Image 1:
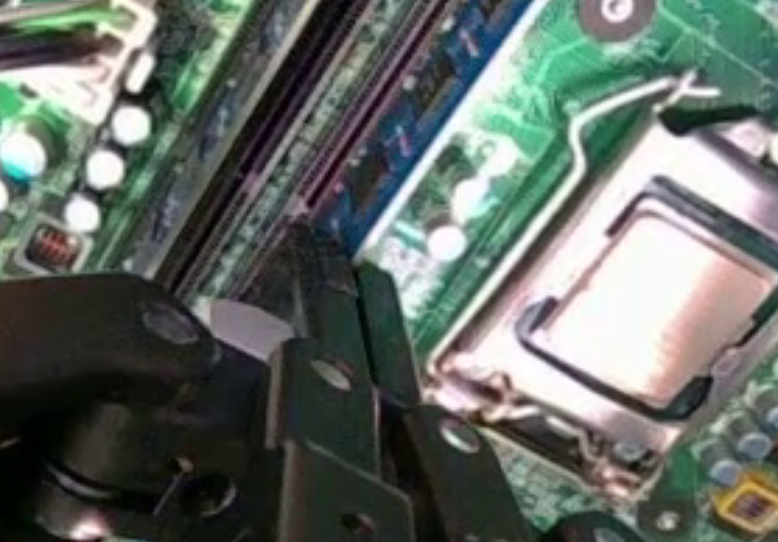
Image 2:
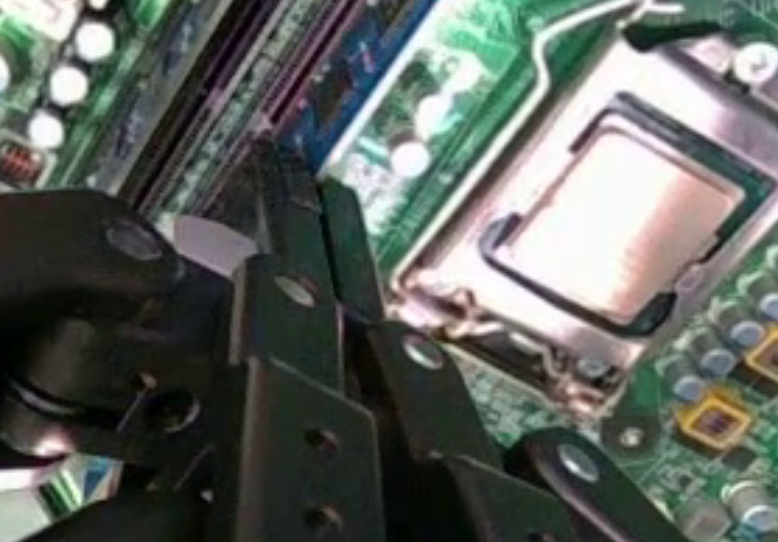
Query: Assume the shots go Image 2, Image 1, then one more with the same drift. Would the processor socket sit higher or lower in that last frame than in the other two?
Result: Lower.
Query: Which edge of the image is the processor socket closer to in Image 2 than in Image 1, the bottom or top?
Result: Top.
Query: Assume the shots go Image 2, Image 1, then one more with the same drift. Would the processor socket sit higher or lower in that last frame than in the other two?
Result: Lower.
